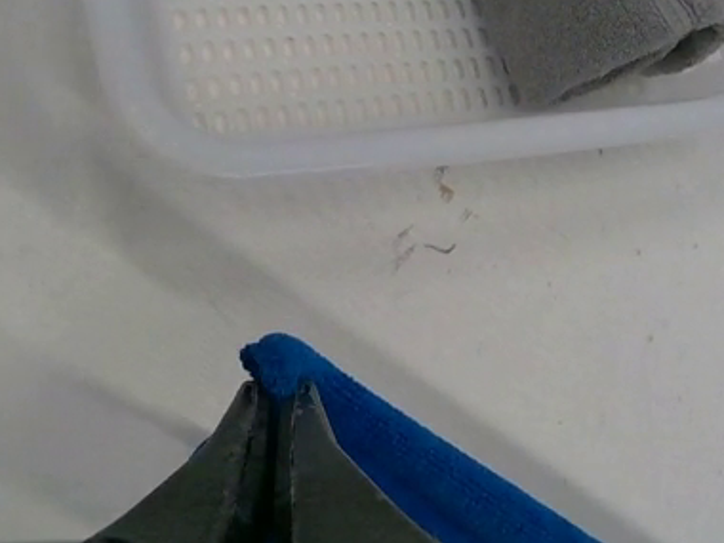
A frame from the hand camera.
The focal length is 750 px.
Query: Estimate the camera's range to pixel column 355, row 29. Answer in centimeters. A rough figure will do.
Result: ~35 cm
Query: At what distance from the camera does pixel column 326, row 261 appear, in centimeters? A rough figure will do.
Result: ~33 cm
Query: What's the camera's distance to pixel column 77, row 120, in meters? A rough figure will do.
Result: ~0.30 m
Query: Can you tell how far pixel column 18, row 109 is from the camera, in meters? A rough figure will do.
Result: ~0.29 m
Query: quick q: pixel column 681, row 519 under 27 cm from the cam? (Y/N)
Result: N
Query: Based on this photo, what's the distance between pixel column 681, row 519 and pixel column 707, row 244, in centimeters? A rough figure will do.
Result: ~15 cm
